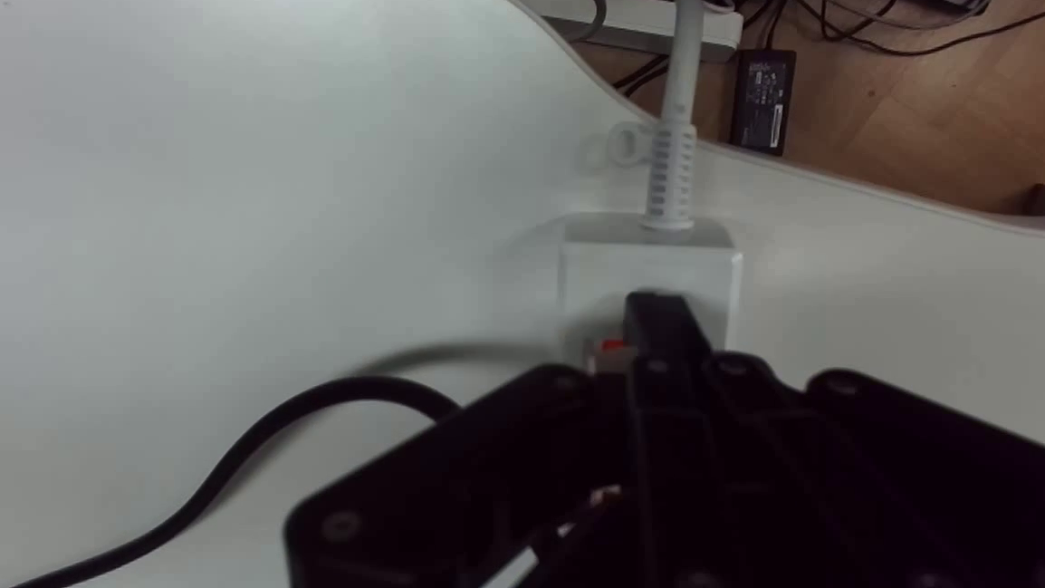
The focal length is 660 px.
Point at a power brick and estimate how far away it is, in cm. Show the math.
Location: (762, 104)
Endpoints: (733, 98), (790, 104)
Apparent span = sqrt((790 - 733)^2 + (104 - 98)^2) = 57 px
True span ≈ 7.3 cm
Distance from the camera = focal length * true span / apparent span = 660 * 7.3 / 57 = 84.5 cm
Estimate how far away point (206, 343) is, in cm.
23.5
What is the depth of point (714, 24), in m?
0.823
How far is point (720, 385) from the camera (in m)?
0.122
